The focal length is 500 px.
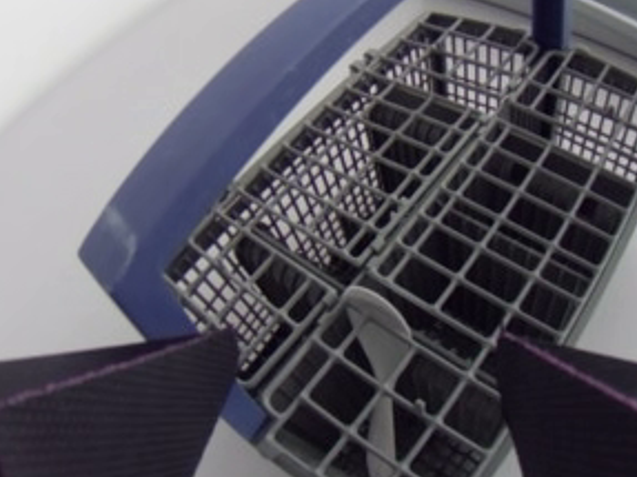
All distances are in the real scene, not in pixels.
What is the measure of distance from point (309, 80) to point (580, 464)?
3.30 inches

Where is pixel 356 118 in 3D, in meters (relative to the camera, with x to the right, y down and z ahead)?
(0.016, -0.053, 0.217)

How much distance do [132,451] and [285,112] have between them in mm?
67

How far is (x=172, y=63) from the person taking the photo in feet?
1.680

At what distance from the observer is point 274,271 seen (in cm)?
19.0

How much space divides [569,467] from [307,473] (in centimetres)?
9.5

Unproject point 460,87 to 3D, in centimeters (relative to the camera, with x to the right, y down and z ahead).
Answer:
(6.5, -7.0, 21.8)

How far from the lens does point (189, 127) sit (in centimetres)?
9.5

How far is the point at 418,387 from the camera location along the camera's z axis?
0.157 meters

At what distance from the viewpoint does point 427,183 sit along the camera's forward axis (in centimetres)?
18.7

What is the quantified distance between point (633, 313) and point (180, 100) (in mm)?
424

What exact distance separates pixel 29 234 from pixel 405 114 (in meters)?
0.378

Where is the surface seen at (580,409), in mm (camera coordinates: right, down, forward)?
(37, 25, 62)

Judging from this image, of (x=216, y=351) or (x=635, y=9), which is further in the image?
(x=635, y=9)

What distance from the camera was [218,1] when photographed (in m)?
0.573

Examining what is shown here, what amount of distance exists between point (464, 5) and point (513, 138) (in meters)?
0.326

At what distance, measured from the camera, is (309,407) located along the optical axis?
0.149 meters

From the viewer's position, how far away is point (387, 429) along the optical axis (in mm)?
146

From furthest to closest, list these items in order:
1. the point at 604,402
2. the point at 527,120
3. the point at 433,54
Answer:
the point at 433,54 → the point at 527,120 → the point at 604,402

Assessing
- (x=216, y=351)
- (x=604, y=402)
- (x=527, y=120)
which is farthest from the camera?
(x=527, y=120)

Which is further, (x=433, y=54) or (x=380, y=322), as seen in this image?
(x=433, y=54)

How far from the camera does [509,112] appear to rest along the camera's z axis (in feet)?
0.660

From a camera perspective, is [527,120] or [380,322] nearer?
[380,322]
